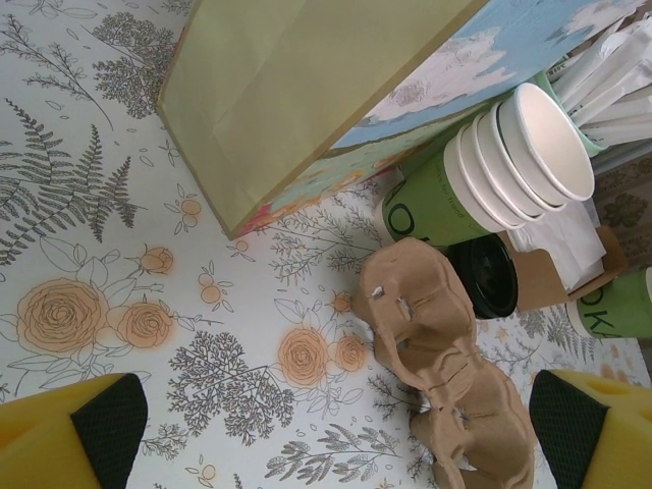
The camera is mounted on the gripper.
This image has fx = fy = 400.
If someone crossed the green cup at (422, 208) over to the gripper's opposite side, would it move right or left as seen by the camera?
=> Left
From the camera's view, which side of the green cup, left or right, is farther from the gripper?
=> Right
